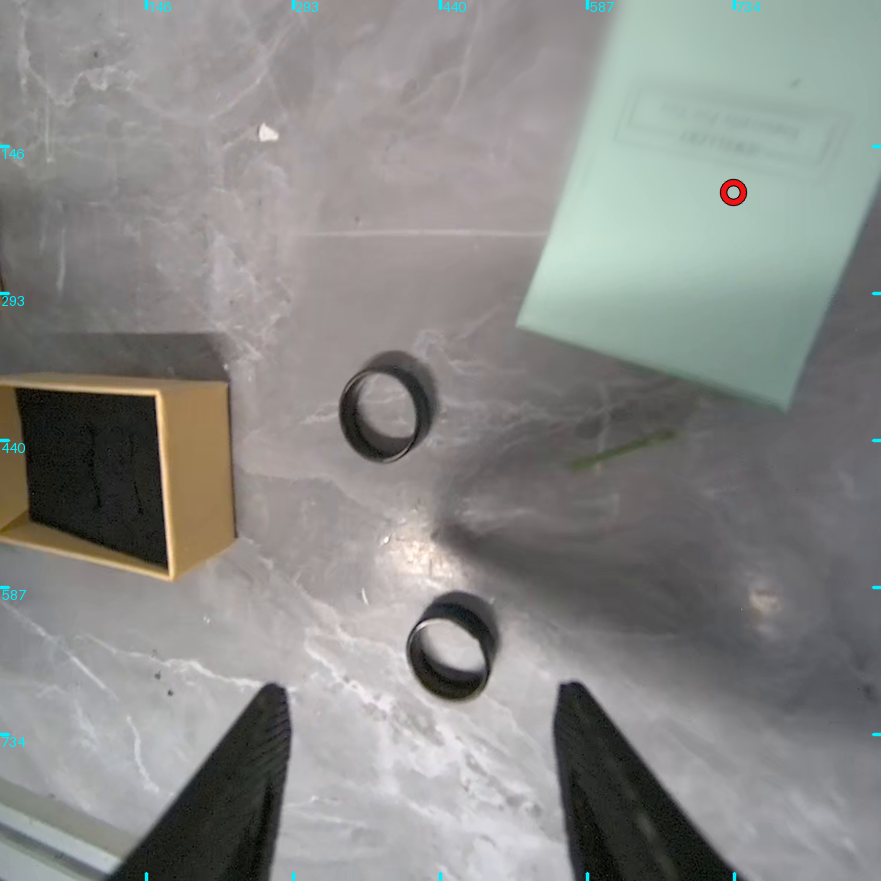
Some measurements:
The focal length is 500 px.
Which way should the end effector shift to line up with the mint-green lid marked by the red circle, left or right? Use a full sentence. Relative to the end effector, the mint-green lid marked by the red circle falls on the right.
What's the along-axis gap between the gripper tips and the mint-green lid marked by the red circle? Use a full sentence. The mint-green lid marked by the red circle lies ahead of the gripper tips, along the gripper axis, by 3.3 cm.
